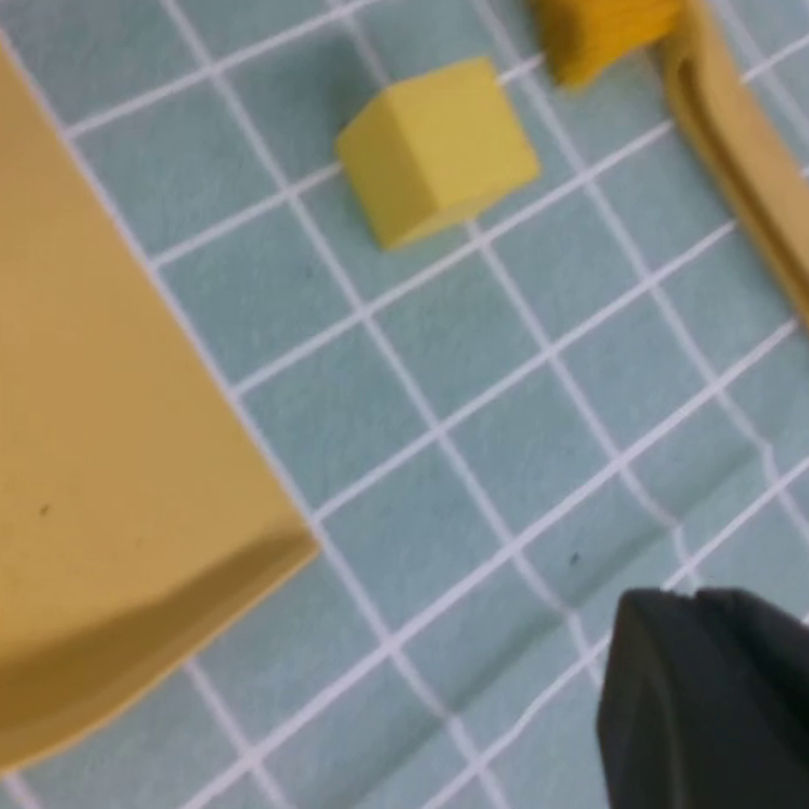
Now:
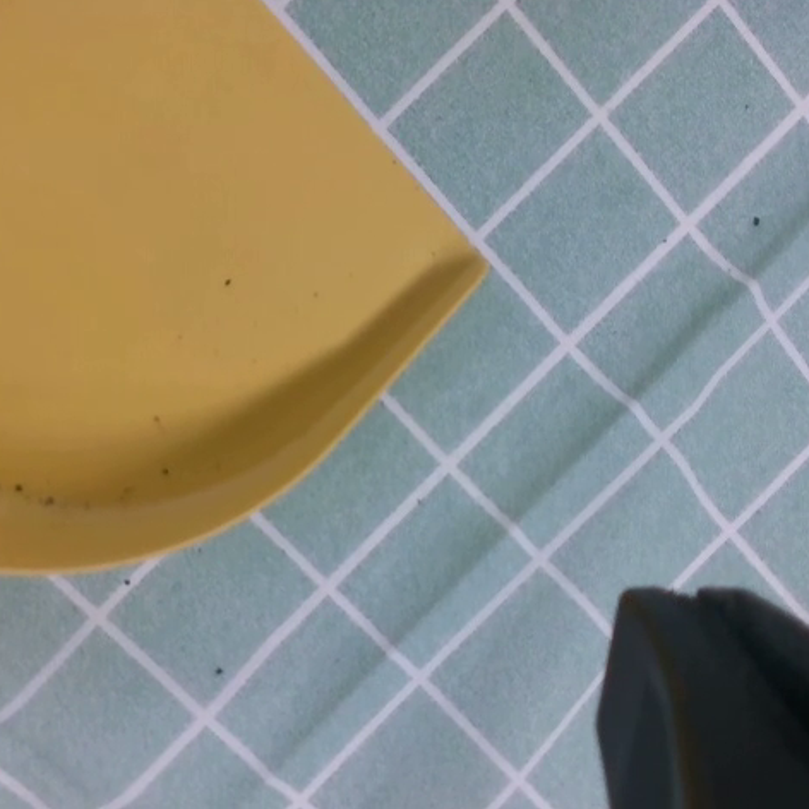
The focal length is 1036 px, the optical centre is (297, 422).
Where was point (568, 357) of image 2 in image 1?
[389, 659]
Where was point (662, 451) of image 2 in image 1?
[476, 779]
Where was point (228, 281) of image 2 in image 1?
[43, 510]
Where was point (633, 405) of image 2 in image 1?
[452, 720]
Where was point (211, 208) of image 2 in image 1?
[47, 434]
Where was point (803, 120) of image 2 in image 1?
[620, 473]
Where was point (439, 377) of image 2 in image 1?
[255, 657]
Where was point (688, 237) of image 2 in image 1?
[512, 559]
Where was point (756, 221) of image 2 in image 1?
[576, 557]
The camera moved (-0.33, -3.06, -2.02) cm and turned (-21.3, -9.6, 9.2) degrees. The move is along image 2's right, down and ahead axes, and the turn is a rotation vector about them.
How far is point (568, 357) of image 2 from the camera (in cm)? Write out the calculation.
Match in image 1: (389, 659)
Lens distortion: small
Without the rotation = (389, 659) rotated by (21.3, 9.6, -9.2) degrees = (574, 238)
Parallax in y = 238 - 357 = -119 px
Pixels from centre = 238 - 422 = -184 px
Depth = (focal length * move down - pixels from centre * move ahead) / parallax = (1036 * (-3.06) - (-184) * (-2.02)) / (-119) = (-3170.16 - 371.68) / (-119) = -3541.84 / (-119) = 29.8 cm
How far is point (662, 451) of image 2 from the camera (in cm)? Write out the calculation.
Match in image 1: (476, 779)
Lens distortion: small
Without the rotation = (476, 779) rotated by (21.3, 9.6, -9.2) degrees = (674, 342)
Parallax in y = 342 - 451 = -109 px
Pixels from centre = 342 - 422 = -80 px
Depth = (focal length * move down - pixels from centre * move ahead) / parallax = (1036 * (-3.06) - (-80) * (-2.02)) / (-109) = (-3170.16 - 161.6) / (-109) = -3331.76 / (-109) = 30.6 cm
